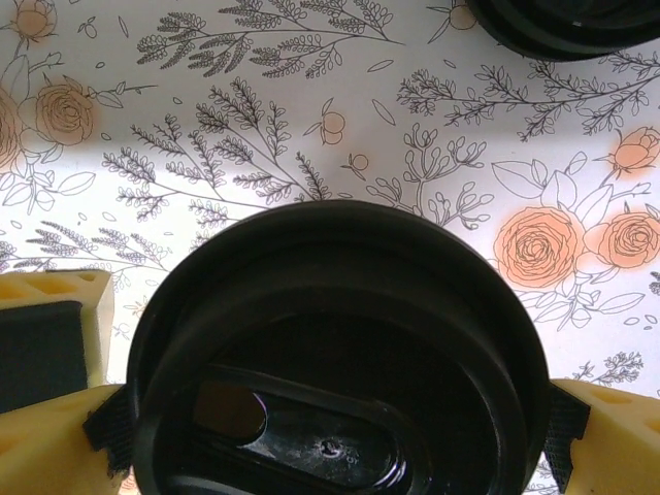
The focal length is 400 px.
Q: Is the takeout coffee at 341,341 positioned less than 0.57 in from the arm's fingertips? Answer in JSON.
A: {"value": false}
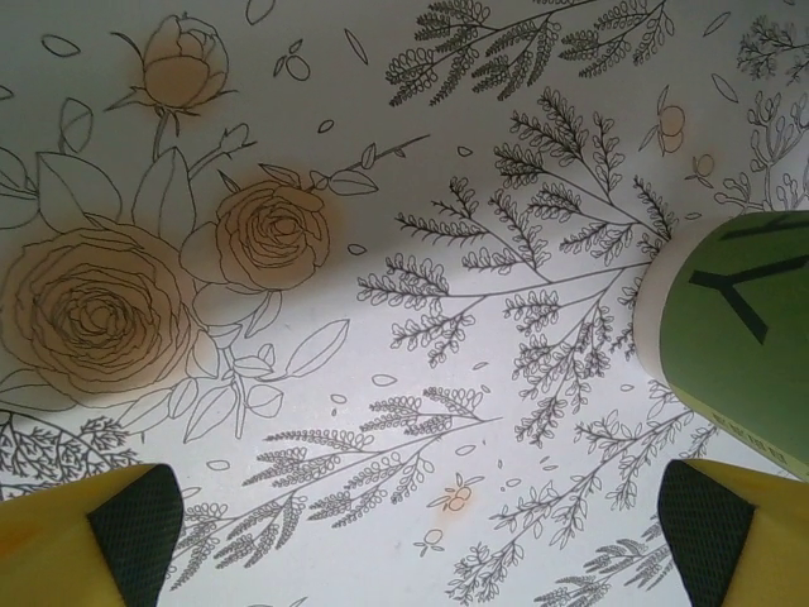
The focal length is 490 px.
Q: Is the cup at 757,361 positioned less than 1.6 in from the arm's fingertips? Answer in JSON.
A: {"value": false}
